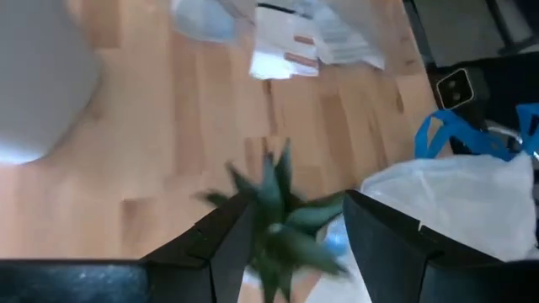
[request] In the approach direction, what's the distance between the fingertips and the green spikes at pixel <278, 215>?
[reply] 7.4 centimeters
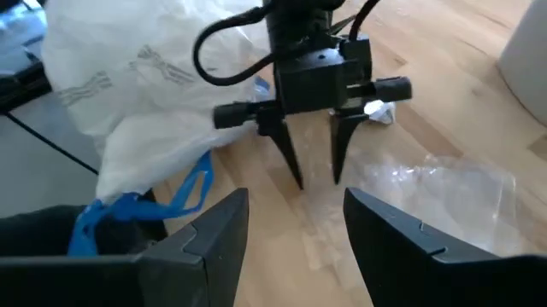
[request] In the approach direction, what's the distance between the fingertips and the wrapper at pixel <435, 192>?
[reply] 17.6 centimeters
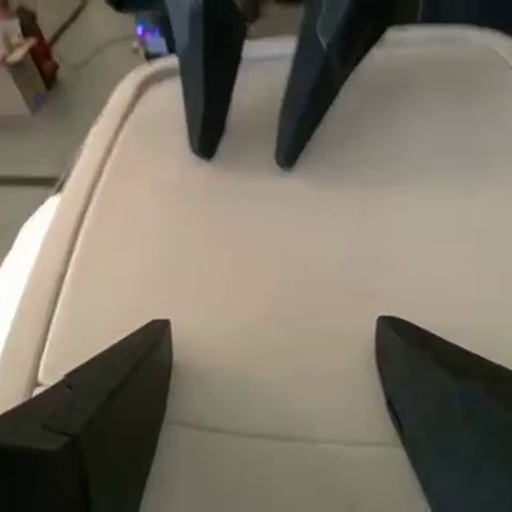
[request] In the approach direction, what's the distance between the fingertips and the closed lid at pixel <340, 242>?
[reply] 3.2 centimeters
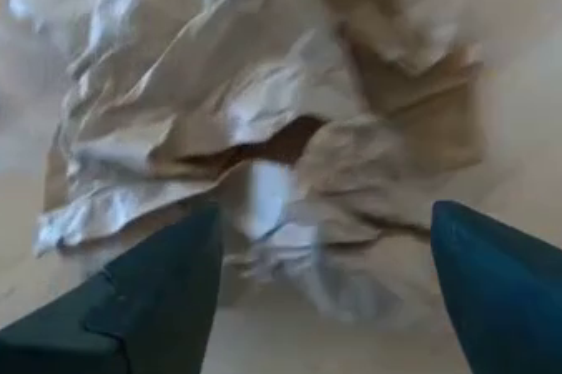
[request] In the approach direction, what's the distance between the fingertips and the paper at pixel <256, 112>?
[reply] 3.6 centimeters
